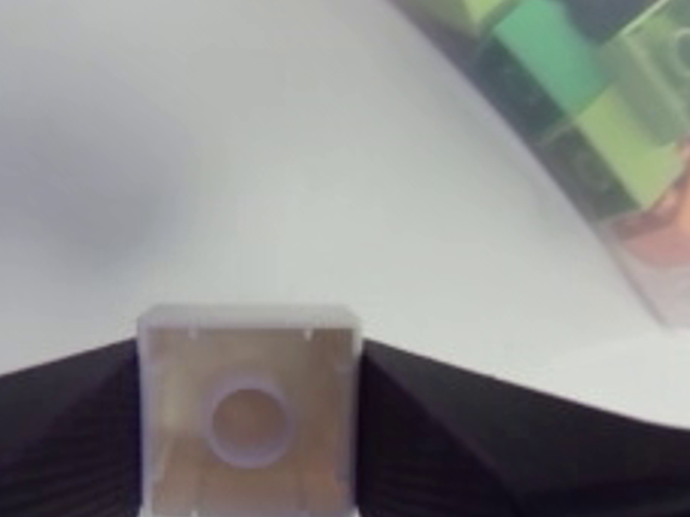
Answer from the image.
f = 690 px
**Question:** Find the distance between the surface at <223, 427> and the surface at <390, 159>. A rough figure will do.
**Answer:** around 12 cm

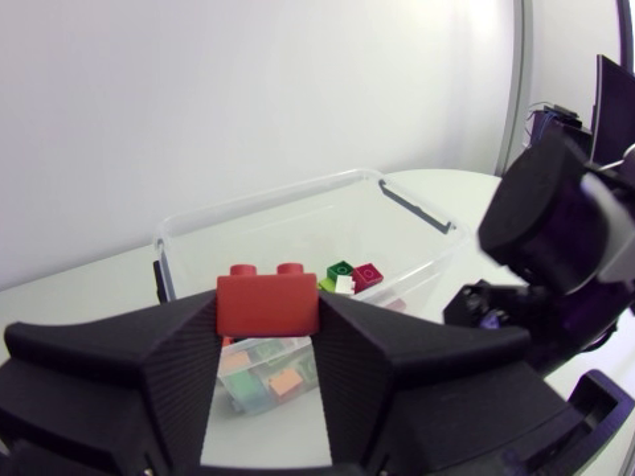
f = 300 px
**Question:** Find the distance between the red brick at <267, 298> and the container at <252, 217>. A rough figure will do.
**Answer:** around 25 cm

